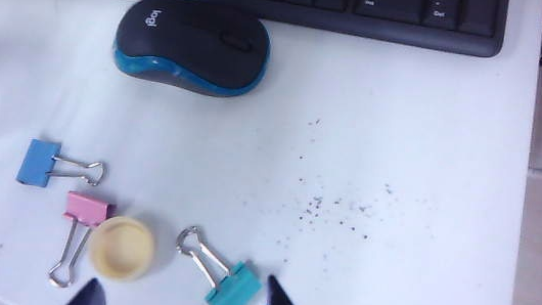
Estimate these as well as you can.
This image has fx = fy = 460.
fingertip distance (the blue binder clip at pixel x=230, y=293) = 5.5 in
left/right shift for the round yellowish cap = left by 2.0 in
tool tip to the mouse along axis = 7.1 in
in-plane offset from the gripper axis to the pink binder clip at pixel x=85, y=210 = left by 2.9 in; down by 4.1 in
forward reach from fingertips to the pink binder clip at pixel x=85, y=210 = 4.9 in
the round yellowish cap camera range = 9.8 in
